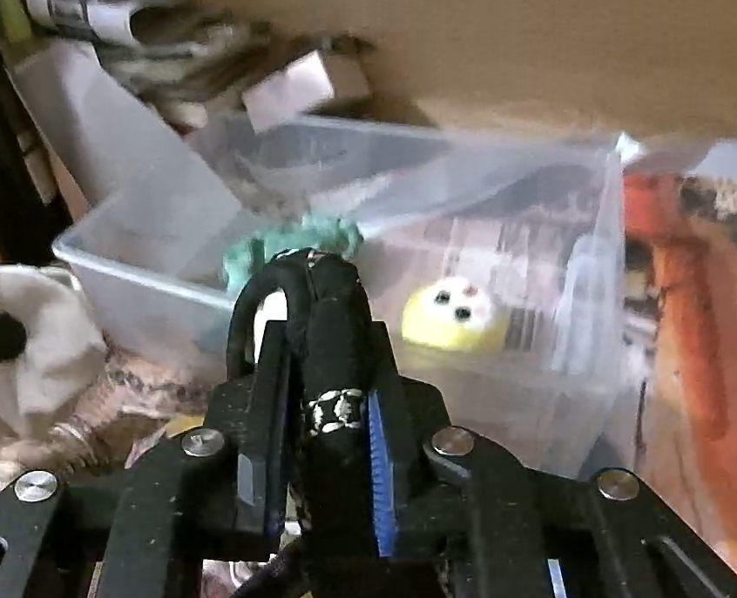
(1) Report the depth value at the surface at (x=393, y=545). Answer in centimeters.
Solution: 7.3 centimeters.
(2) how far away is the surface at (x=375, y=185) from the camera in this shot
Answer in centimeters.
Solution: 35.1 centimeters.
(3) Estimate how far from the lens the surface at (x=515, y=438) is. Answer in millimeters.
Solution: 191 millimeters.
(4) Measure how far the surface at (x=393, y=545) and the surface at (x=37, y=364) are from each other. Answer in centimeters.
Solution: 16.1 centimeters.
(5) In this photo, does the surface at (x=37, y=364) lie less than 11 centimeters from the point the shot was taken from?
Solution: Nope.
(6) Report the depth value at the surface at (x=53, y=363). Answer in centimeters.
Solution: 17.2 centimeters.
